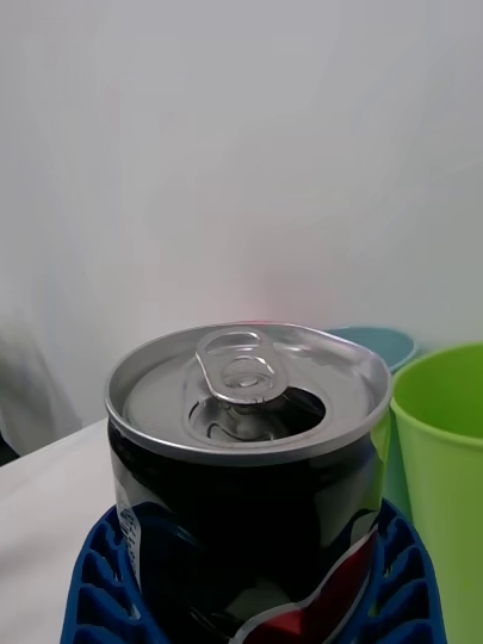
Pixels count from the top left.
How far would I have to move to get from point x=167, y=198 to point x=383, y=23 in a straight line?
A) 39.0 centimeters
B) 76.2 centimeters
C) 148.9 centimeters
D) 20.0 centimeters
A) 39.0 centimeters
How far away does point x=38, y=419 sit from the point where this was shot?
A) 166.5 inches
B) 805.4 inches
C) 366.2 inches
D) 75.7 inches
D) 75.7 inches
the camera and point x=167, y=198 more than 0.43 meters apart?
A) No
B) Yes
B) Yes
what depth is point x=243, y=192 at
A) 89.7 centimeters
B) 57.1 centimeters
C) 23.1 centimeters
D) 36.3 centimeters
B) 57.1 centimeters
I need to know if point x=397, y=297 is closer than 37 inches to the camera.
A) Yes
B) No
A) Yes
